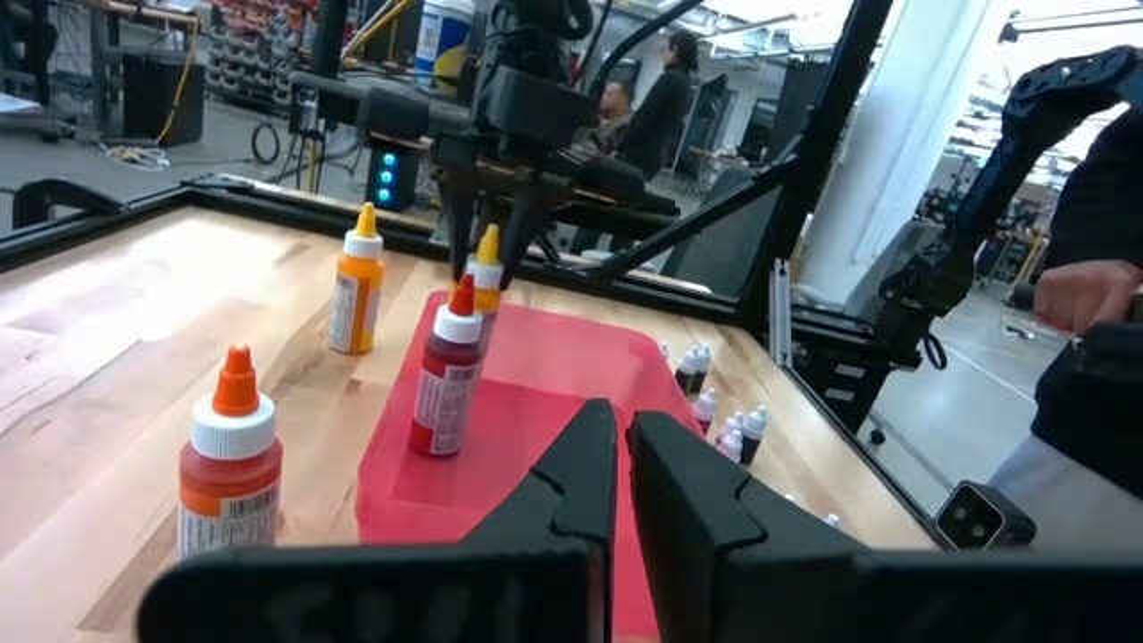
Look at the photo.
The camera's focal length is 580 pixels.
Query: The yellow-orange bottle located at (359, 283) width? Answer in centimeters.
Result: 3.6
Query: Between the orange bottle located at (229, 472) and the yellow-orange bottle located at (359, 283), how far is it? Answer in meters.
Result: 0.258
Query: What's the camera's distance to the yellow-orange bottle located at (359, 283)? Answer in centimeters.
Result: 46.7
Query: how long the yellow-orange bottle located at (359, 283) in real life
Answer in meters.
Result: 0.129
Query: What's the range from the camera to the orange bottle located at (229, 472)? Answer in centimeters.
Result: 22.9
